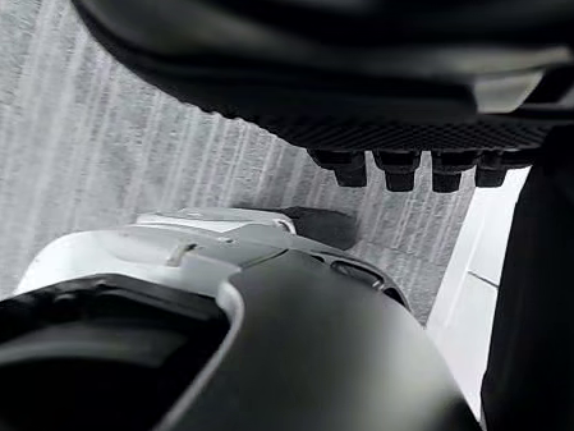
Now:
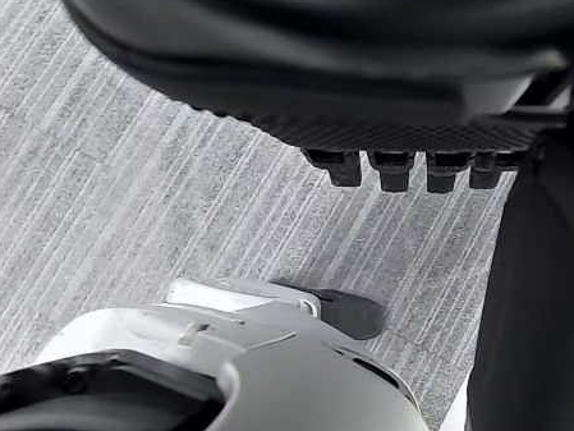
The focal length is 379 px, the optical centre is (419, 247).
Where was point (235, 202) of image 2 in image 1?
[170, 127]
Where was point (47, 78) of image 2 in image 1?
out of view
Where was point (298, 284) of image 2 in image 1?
[260, 206]
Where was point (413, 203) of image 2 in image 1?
hidden
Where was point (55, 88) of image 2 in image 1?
out of view
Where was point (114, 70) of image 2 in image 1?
out of view
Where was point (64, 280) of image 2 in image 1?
[15, 239]
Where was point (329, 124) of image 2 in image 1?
on the gripper
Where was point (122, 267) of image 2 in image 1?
[69, 216]
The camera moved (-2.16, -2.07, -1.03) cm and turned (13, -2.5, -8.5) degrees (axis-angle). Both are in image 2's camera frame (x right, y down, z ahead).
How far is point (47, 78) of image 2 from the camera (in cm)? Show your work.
Same point in image 1: out of view, so can't triangulate
Estimated depth: about 55.2 cm
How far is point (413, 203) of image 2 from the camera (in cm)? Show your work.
Same point in image 1: hidden, so can't triangulate
Estimated depth: about 61.3 cm
